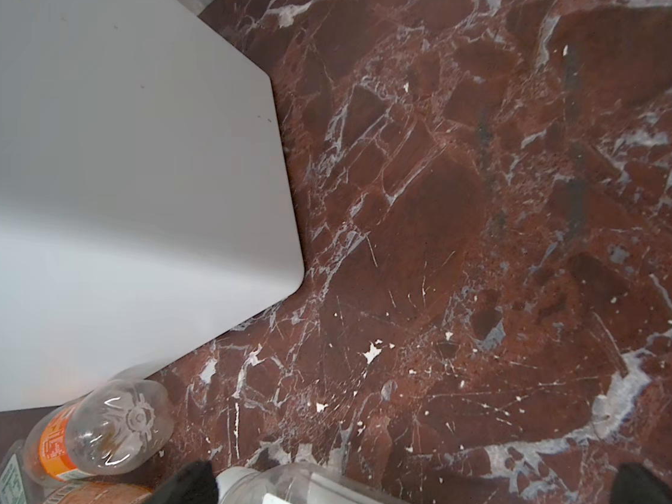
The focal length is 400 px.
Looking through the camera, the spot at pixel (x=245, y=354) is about 0.32 m away.
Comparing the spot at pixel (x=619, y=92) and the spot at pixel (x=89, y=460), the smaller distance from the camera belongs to the spot at pixel (x=619, y=92).
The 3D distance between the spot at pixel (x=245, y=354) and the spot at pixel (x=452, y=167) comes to 0.20 m.
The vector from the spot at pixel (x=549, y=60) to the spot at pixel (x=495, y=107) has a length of 0.04 m.
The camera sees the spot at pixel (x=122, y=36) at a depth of 0.25 m.
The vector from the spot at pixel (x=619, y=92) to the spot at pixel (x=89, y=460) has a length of 0.40 m.
